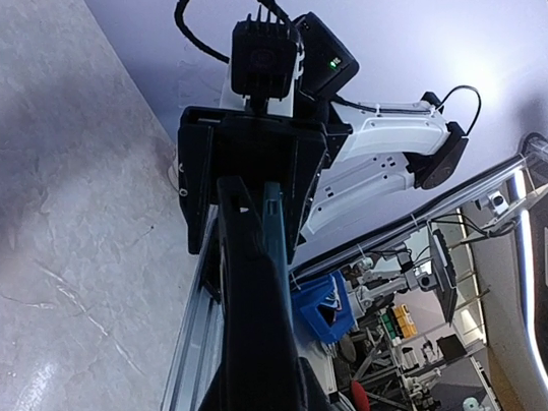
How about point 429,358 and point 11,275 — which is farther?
point 429,358

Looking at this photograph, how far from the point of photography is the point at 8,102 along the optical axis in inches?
10.86

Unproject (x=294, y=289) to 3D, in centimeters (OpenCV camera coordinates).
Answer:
(5.0, 20.5, 86.5)

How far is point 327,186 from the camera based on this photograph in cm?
58.5

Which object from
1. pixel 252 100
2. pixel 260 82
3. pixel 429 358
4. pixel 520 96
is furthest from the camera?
pixel 429 358

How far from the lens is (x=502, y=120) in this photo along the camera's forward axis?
0.704m

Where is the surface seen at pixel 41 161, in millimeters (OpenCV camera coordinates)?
(-227, -42, 298)

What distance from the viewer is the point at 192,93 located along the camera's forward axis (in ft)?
2.233

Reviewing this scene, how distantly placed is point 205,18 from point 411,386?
3543 mm

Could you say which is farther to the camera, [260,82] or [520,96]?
[520,96]

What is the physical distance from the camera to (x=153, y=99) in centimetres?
67.9

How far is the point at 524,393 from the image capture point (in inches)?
156.93

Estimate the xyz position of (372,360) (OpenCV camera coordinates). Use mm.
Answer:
(1090, 1700, 3604)

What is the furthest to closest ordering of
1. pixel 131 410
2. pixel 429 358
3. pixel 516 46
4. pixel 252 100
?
pixel 429 358
pixel 516 46
pixel 131 410
pixel 252 100

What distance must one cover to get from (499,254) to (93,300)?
5052 millimetres

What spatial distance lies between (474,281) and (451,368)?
2302mm

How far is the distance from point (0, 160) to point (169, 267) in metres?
0.250

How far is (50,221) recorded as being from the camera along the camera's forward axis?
28.1cm

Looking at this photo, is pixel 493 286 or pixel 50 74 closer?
pixel 50 74

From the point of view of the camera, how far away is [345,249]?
0.840 m

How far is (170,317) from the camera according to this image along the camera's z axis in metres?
0.390

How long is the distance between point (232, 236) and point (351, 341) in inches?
157.27

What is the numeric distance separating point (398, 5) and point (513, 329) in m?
5.173
